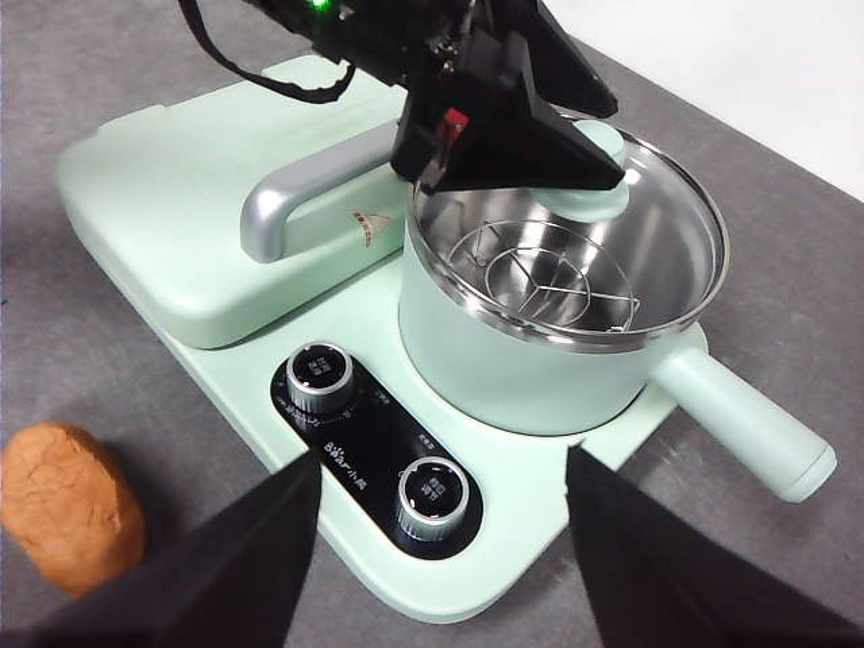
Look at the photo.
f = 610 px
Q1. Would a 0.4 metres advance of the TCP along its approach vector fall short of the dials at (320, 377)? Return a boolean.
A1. False

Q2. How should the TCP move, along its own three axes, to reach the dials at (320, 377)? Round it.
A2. Left 0.06 metres, down 0.07 metres, forward 0.17 metres

